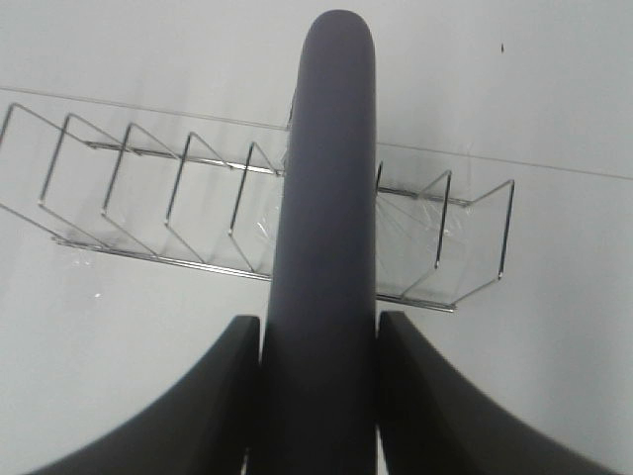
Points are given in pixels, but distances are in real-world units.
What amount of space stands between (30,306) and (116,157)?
12.8 cm

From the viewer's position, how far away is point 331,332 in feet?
0.339

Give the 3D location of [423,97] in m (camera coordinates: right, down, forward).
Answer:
(0.087, -0.100, 0.404)

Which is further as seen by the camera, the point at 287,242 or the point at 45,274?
the point at 45,274

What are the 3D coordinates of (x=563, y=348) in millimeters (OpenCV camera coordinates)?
(177, 92, 358)

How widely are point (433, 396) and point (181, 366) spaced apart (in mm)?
314

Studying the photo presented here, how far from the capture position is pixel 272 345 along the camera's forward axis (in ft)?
0.346

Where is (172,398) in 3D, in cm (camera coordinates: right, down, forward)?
(-2.3, 2.9, 8.0)

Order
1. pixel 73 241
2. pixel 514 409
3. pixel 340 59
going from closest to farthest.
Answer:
1. pixel 340 59
2. pixel 514 409
3. pixel 73 241

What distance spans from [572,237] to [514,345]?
0.306 ft

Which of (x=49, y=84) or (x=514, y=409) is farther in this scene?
(x=49, y=84)

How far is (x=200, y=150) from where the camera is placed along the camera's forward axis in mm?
398

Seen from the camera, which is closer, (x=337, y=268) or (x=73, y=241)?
(x=337, y=268)

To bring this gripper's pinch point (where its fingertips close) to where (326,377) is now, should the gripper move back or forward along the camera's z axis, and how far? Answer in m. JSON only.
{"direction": "back", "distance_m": 0.021}

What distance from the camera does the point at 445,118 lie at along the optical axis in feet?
1.311

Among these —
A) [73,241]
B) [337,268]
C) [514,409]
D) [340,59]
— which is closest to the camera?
[337,268]

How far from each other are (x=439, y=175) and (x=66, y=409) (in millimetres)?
324

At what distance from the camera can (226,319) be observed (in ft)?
1.208

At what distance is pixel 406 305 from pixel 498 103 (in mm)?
180

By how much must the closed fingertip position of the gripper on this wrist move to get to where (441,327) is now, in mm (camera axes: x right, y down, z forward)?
(91, 47, 243)

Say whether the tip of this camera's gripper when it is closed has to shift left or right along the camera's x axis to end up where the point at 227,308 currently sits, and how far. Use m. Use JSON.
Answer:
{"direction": "left", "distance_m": 0.066}

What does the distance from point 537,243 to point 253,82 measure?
25.7 centimetres

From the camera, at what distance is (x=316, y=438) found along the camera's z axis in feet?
0.307

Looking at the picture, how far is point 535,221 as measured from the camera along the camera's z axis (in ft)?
1.246

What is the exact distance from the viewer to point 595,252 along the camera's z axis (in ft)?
1.223

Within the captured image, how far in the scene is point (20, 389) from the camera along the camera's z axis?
36.0cm

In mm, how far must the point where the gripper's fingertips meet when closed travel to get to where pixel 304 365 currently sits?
20
